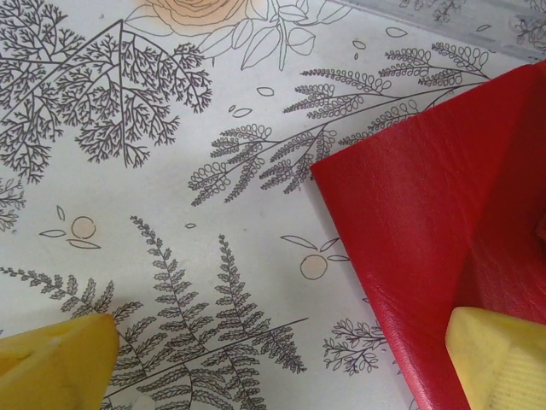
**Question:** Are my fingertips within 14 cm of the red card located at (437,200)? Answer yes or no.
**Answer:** yes

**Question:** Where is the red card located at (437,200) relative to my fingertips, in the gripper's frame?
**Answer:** right: 4.5 cm, up: 3.2 cm, forward: 1.7 cm

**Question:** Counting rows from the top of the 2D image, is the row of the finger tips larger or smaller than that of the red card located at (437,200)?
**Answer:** larger

